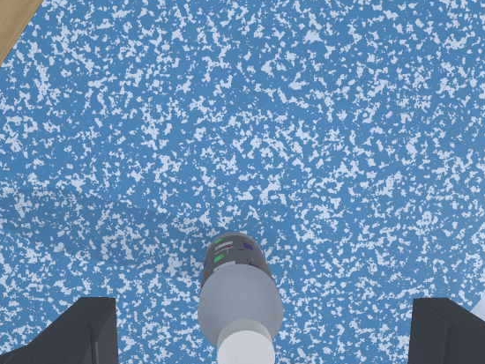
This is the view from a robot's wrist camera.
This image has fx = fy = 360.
Is point (242, 91) higher or lower than the gripper's aim point in the wrist camera, and by what distance, in meters? Count up as positive. 0.098
Is point (138, 344) higher or lower than the gripper's aim point in the wrist camera, and by what distance, in meters? Use signs: + is up. -0.150
fingers to the bottle at (240, 308) how far
(Unit: meters) 0.110
Left of the end effector or right of it, where's point (138, 344)? left
How far is point (138, 344) beyond where the jaws currently end, along the gripper axis, in meters? 0.242
